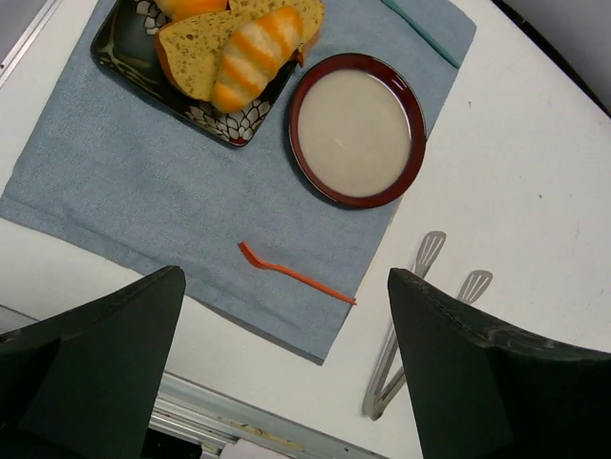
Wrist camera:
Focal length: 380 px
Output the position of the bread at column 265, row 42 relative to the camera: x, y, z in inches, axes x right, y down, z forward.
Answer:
(-1.3, -7.6, 14.9)
